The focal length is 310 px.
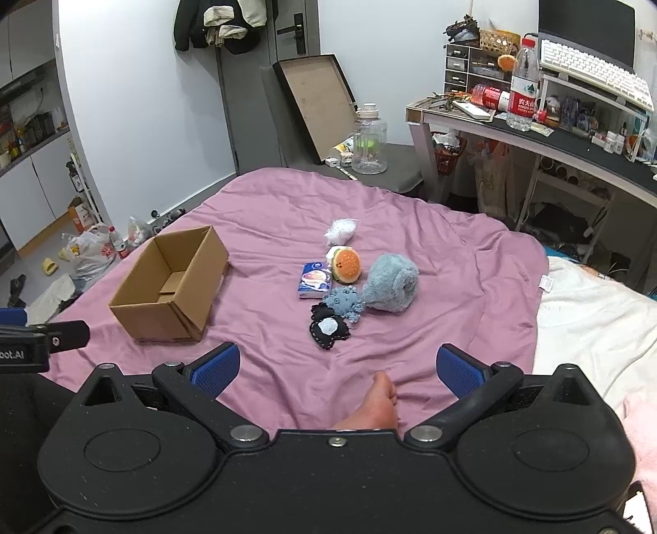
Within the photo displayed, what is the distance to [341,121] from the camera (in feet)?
3.722

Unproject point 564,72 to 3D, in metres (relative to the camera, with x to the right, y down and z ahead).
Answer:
(0.587, -0.510, 0.497)

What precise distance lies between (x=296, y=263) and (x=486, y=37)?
2.845 feet

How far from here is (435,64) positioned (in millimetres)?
901

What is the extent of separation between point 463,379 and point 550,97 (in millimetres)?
900

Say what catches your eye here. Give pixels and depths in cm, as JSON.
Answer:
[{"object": "pink bed", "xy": [452, 255], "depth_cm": 57.8}, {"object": "grey-blue plush", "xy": [392, 286], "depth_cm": 44.7}, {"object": "burger plush", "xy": [347, 265], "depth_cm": 51.9}, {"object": "blue octopus", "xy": [344, 303], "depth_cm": 47.8}, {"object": "black plush", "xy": [329, 327], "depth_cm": 44.4}]

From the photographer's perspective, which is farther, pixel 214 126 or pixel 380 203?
pixel 214 126

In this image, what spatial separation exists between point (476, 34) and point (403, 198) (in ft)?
2.041

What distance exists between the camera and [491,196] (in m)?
0.908

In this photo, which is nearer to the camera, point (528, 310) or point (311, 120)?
point (528, 310)

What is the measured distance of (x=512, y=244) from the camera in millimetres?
564

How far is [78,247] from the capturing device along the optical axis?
1183mm

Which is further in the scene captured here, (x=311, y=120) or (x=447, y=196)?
(x=447, y=196)

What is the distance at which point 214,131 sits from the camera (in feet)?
5.476

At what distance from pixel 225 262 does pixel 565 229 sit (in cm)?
105.2

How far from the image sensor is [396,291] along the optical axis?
0.446m

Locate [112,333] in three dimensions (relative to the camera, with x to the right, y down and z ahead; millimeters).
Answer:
(-440, 122, 474)

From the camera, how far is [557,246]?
2.751ft
